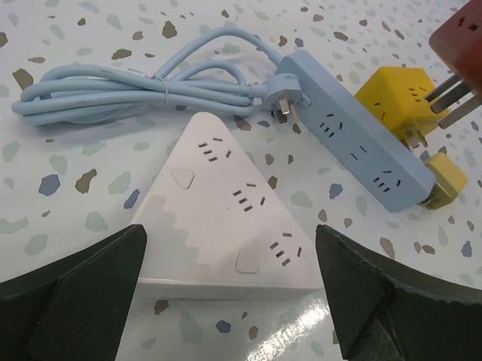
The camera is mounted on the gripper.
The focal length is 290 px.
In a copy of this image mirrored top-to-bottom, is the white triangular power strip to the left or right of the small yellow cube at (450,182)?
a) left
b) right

a

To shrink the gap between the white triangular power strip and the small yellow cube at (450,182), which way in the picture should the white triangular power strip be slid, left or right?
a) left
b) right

b

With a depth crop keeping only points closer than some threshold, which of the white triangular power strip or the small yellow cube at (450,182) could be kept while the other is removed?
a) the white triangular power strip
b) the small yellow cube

a

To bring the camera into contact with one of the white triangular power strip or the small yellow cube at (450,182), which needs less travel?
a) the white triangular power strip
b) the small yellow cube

a

